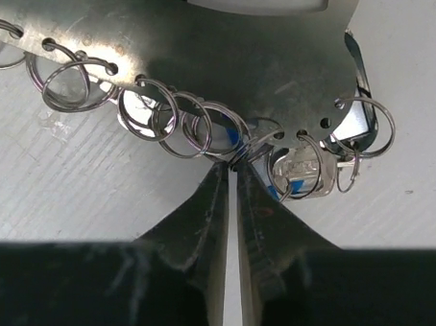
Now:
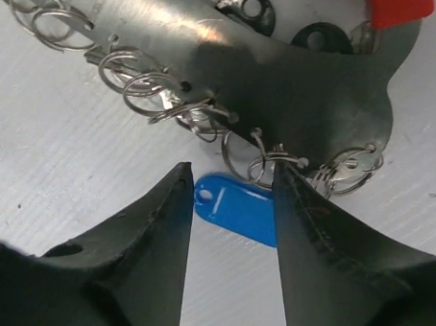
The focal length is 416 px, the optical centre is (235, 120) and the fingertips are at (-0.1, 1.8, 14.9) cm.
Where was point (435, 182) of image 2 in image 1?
[410, 180]
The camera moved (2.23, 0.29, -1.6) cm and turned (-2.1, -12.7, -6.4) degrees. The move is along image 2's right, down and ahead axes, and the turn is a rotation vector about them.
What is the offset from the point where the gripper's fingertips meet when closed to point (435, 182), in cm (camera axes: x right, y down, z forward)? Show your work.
In image 1: (410, 180)
Lens distortion: small
Without the rotation = (410, 180) rotated by (2.1, 12.7, 6.4) degrees = (522, 198)
Disparity in x = 522 - 435 = 87 px
Pixels from centre = 522 - 235 = 287 px
Depth = (focal length · move right - pixels from centre · move ahead) / disparity = (416 · 2.23 - 287 · (-1.6)) / 87 = (927.68 - (-459.2)) / 87 = 1386.88 / 87 = 15.9 cm
Right of the camera = (x - centre x) · depth / focal length = (435 - 235) · 15.9 / 416 = 7.6 cm
Down from the camera = (y - centre y) · depth / focal length = (182 - 120) · 15.9 / 416 = 2.4 cm
From the fingertips = (right, down, depth) - fingertips = (7.6, 2.4, 15.9) - (-0.1, 1.8, 14.9) = (7.7, 0.6, 1.0) cm
Between the fingers? no
